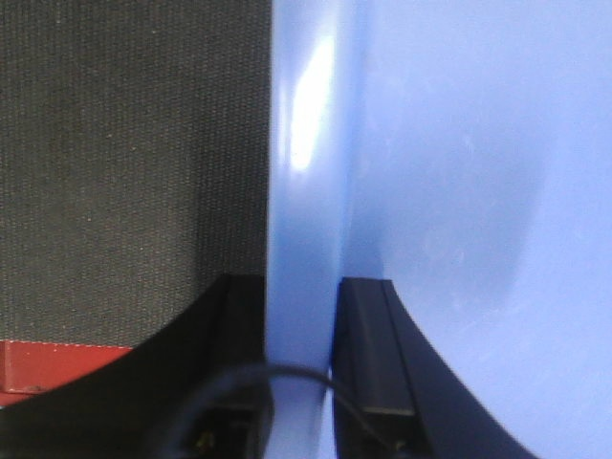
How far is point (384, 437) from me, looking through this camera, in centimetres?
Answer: 6.9 centimetres.
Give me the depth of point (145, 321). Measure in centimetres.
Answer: 19.5 centimetres.
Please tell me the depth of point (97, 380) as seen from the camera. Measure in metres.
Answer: 0.068 metres.
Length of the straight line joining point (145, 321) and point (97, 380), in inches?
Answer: 5.2 inches.
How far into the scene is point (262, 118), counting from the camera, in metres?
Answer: 0.133 metres.
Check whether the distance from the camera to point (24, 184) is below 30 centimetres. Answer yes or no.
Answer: Yes.
